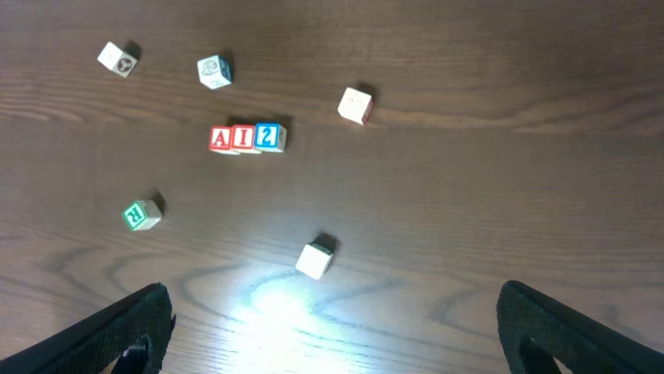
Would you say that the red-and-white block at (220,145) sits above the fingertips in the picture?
Yes.
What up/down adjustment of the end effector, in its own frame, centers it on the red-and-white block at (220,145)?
Down 5.8cm.
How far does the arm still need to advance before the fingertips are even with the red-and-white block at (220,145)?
~32.7cm.
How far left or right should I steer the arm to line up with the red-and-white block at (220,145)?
Left 13.7cm.
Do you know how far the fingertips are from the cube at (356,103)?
~32.0cm.
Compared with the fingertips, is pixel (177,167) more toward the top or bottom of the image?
Top.
